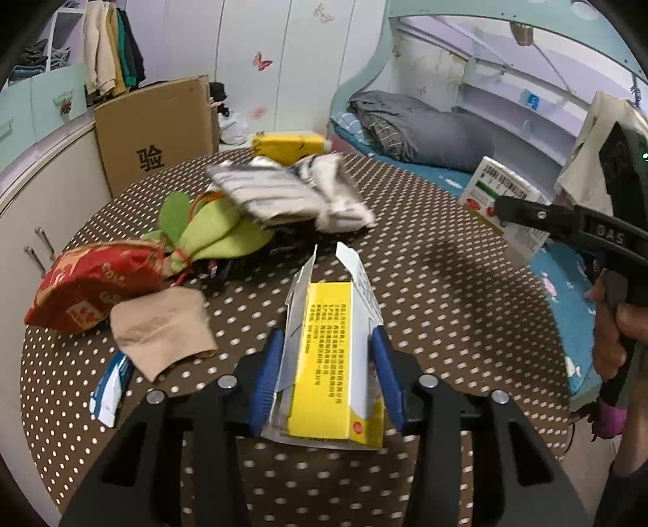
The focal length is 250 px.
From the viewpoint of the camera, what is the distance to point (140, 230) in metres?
0.200

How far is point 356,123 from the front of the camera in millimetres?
1361

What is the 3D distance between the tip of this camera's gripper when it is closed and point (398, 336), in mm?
58

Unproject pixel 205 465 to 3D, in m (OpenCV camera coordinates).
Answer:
(-0.028, 0.045, 0.039)

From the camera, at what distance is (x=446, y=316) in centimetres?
17.5

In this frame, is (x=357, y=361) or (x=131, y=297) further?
(x=131, y=297)

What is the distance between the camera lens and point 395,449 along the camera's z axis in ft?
0.350

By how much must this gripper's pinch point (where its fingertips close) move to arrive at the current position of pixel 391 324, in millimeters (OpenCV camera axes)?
(46, 2, 35)

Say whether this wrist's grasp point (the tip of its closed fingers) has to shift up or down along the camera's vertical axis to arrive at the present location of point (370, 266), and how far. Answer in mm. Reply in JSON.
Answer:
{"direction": "up", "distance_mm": 38}

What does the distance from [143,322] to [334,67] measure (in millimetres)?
1754

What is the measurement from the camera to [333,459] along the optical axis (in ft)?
0.332

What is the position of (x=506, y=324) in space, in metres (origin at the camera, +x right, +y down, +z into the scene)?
(0.160, 0.047, 0.175)

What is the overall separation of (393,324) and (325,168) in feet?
0.467

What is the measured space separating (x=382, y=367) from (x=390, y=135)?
1277mm

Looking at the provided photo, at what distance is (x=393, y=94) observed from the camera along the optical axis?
4.537ft

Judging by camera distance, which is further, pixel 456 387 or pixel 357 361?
pixel 456 387

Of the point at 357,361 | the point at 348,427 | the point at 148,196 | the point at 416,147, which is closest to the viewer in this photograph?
the point at 348,427

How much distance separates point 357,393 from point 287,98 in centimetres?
169.7

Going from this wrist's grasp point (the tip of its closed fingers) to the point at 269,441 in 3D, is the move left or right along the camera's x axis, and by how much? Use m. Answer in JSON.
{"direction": "left", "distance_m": 0.028}

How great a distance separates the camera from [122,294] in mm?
114

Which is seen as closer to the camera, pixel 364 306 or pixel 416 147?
pixel 364 306

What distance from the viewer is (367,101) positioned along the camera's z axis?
1.306 m

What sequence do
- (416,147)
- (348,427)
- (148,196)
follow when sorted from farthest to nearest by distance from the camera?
(416,147) > (148,196) > (348,427)

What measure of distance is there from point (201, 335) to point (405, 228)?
0.214m

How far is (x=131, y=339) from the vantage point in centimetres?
11.1

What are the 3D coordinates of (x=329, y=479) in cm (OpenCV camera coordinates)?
(0.2, 10.6, 9.3)
